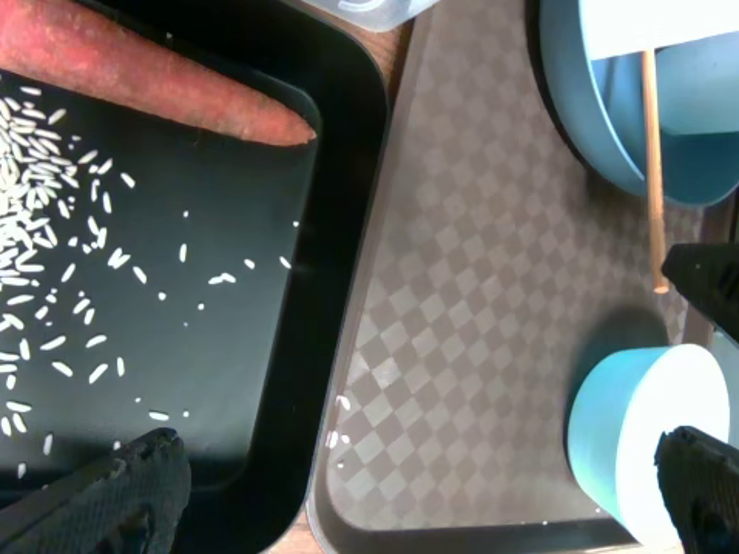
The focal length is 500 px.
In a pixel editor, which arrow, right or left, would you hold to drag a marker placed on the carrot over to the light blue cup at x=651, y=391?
right
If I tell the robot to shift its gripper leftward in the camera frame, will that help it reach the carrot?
yes
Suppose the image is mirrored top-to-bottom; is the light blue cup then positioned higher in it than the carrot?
yes
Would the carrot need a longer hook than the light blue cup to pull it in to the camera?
no
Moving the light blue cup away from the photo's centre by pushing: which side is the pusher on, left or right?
left
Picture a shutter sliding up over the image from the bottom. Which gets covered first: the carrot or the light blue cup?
the light blue cup
